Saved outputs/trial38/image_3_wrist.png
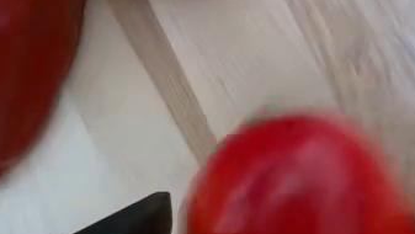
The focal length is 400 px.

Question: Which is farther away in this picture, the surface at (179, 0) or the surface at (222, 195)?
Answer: Depth comparison of the surface at (179, 0) and the surface at (222, 195): the farther is the surface at (179, 0).

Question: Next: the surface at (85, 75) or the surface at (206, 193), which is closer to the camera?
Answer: Of the surface at (85, 75) and the surface at (206, 193), the camera is closer to the surface at (206, 193).

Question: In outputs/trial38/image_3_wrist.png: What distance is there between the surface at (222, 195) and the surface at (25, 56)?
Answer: As the crow flies, the surface at (222, 195) to the surface at (25, 56) is 7.9 cm.

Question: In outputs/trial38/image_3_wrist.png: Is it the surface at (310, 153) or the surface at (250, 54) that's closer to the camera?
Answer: Of the surface at (310, 153) and the surface at (250, 54), nearest the camera position is the surface at (310, 153).

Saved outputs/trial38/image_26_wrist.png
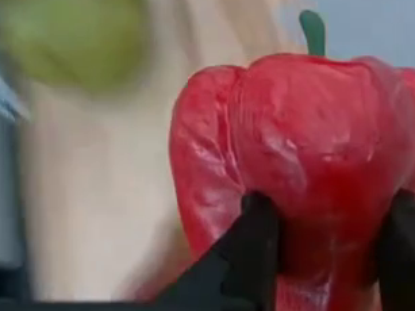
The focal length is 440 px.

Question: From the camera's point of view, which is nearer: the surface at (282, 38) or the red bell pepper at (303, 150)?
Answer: Depth-wise, of the surface at (282, 38) and the red bell pepper at (303, 150), the nearer is the red bell pepper at (303, 150).

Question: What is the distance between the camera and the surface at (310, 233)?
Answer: The distance from the camera to the surface at (310, 233) is 9.1 cm.

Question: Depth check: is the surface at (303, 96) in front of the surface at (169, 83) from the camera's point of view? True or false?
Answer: True

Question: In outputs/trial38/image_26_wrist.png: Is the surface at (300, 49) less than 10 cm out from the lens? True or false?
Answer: False

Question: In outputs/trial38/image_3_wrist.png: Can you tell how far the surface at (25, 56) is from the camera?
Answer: From the look of it, the surface at (25, 56) is 13.8 cm from the camera.

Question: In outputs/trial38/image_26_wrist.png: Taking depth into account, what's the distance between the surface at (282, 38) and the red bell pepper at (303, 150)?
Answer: The real-world distance between the surface at (282, 38) and the red bell pepper at (303, 150) is approximately 16.0 cm.

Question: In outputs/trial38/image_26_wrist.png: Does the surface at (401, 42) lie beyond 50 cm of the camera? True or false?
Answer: False

